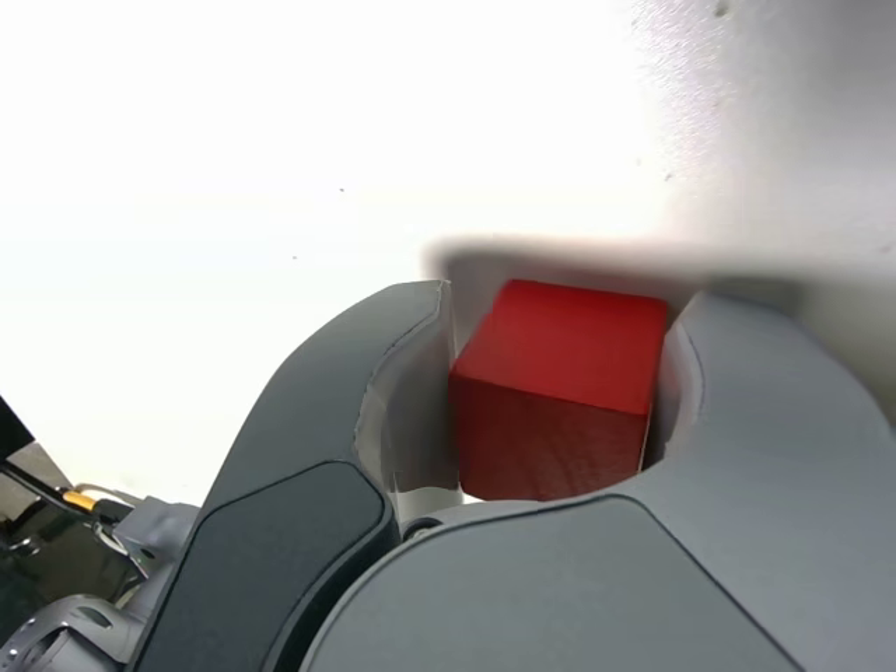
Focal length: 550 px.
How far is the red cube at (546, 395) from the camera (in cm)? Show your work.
Physical size ≈ 3.8 cm
Edges: (450, 382), (648, 409)
Size in the image = √((648 − 450)² + (409 − 382)²) = 200 px
Distance = focal length × physical size ÷ size in the image = 550 × 3.8 ÷ 200 = 10.4 cm
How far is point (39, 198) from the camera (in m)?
0.21
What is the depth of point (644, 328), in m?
0.12
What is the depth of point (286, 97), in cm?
13.7
